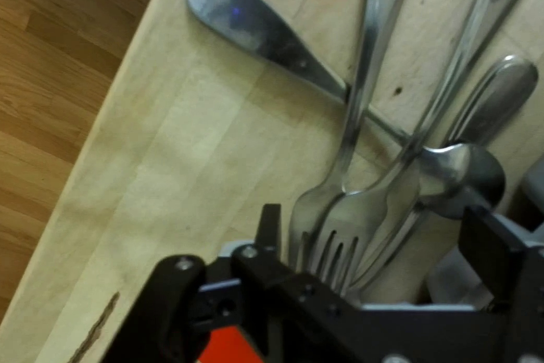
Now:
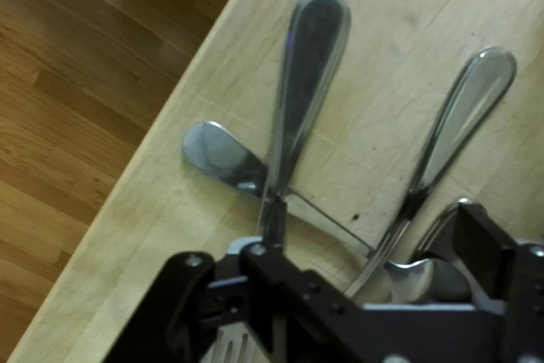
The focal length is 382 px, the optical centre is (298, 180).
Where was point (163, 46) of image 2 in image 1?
out of view
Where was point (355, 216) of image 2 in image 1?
[398, 89]
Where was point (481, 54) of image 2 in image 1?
out of view
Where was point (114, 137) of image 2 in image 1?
hidden
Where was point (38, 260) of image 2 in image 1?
[52, 211]
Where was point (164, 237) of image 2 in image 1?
[184, 119]
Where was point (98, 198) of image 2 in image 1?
hidden
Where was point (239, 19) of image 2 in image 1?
out of view
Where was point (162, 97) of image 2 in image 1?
hidden
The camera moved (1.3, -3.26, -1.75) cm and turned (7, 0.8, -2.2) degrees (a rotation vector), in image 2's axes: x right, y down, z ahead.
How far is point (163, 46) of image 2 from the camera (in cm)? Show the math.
In image 1: out of view, so can't triangulate
Depth by eye ≈ 97.2 cm
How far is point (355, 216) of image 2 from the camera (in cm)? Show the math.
In image 1: (398, 89)
Lens distortion: small
Corrected for the turn = (398, 89) rotated by (-7, -0.8, 2.2) degrees = (393, 141)
Shift in y = 141 − 216 = -75 px
Pixels from centre = 141 − 180 = -39 px
Depth = (focal length × move down − pixels from centre × move ahead) ÷ shift = (382 × (-3.26) − (-39) × (-1.75)) ÷ (-75) = (-1245.32 − 68.25) ÷ (-75) = -1313.57 ÷ (-75) = 17.5 cm
